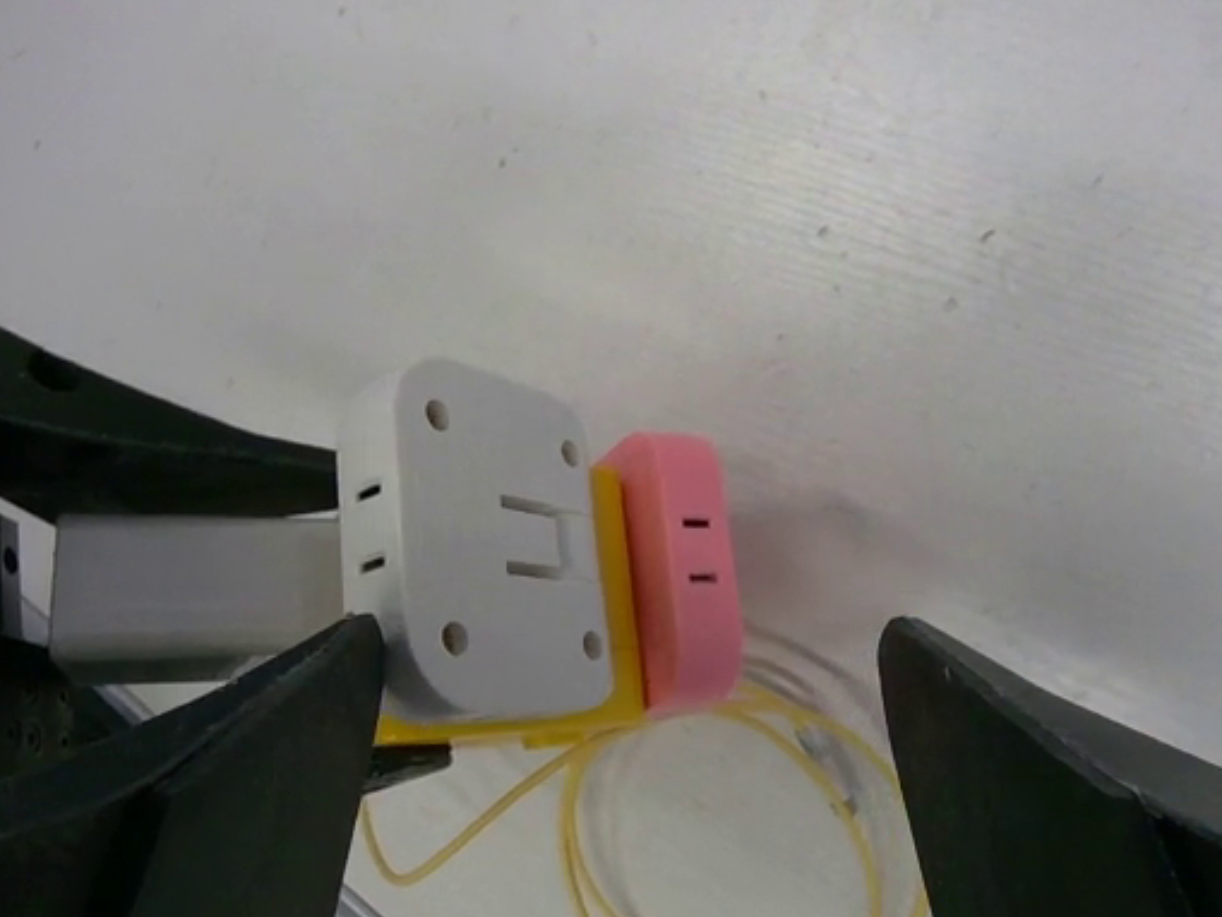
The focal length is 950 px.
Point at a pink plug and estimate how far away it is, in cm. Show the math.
Position in the image: (675, 567)
Opposite edges: (657, 433), (702, 700)
Size in pixels = sqrt((702 - 657)**2 + (700 - 433)**2) = 271 px
Real size ~ 5.8 cm
Depth = focal length * real size / size in pixels = 950 * 5.8 / 271 = 20.3 cm
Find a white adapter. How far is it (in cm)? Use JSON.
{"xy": [483, 541], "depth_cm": 16.9}
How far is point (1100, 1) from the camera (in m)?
0.221
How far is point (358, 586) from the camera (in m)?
0.161
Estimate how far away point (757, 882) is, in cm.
28.7
